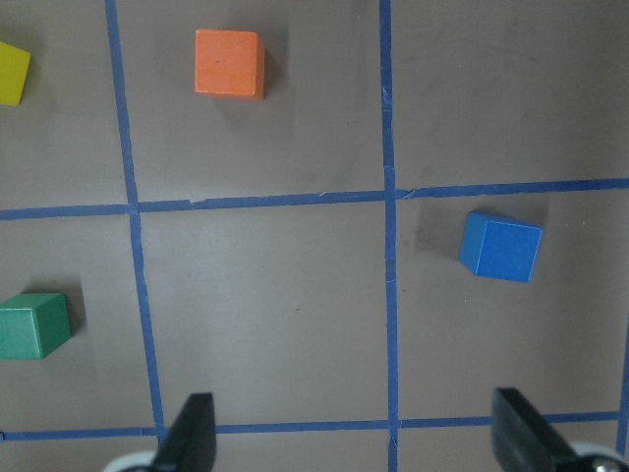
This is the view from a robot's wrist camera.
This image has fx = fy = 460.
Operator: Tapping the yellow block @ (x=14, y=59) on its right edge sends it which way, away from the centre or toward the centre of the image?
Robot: away from the centre
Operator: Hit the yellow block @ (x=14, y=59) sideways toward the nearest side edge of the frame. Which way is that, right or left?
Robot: left
